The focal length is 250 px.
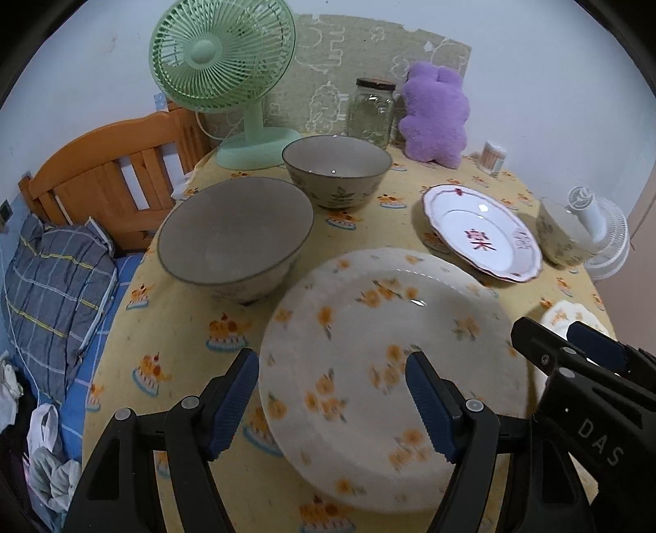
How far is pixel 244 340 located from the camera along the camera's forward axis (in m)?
0.19

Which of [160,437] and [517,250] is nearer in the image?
[160,437]

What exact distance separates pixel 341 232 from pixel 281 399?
0.634 ft

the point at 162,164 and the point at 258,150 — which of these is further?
the point at 162,164

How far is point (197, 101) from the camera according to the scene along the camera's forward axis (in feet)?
0.80

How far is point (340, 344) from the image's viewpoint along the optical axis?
0.611 ft

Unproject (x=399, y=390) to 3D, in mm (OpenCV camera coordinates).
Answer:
(51, 77, 171)

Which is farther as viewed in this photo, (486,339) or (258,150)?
(258,150)

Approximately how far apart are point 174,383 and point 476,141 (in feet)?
2.33

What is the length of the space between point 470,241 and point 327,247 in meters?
0.18

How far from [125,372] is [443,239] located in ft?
1.09

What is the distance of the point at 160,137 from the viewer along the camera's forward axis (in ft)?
1.33

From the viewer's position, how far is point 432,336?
0.644ft

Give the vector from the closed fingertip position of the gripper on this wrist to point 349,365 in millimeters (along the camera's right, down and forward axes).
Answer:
(14, 24, 49)

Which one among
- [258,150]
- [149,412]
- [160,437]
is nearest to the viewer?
[160,437]

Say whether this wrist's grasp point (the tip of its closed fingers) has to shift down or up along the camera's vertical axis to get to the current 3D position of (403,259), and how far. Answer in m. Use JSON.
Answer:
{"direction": "up", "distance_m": 0.058}

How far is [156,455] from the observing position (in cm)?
12.5

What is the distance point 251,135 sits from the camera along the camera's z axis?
371mm

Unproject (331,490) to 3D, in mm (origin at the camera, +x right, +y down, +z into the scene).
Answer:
(0, 115, 107)

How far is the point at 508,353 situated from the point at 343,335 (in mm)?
137

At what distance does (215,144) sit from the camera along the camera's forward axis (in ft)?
1.55

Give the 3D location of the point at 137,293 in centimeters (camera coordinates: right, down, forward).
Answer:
(-20.3, 0.8, 20.8)

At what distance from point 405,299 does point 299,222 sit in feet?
0.36

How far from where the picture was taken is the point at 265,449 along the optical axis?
0.476ft

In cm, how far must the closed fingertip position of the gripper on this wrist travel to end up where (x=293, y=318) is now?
5.1

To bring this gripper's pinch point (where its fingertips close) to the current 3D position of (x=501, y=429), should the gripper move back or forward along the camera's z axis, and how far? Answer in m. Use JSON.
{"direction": "back", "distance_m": 0.071}

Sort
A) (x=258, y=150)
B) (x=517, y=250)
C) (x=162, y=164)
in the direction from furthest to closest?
(x=162, y=164) → (x=258, y=150) → (x=517, y=250)
